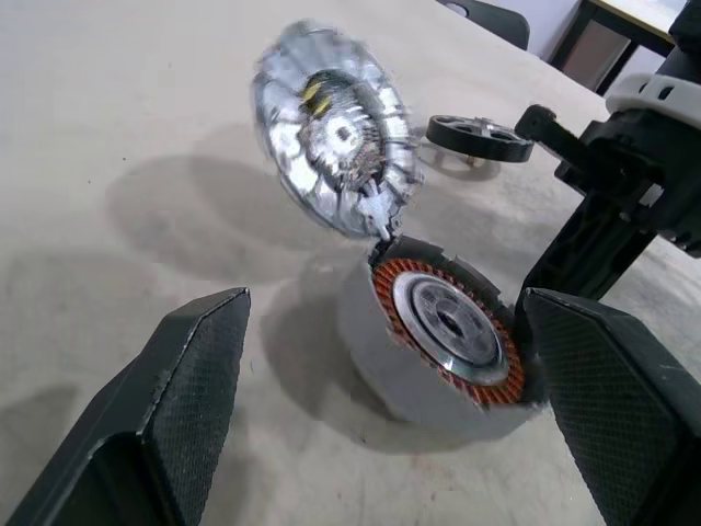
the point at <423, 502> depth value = 118 millimetres
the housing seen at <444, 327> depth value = 142 millimetres
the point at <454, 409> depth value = 128 millimetres
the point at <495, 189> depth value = 286 millimetres
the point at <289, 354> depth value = 135 millimetres
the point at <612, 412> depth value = 70 millimetres
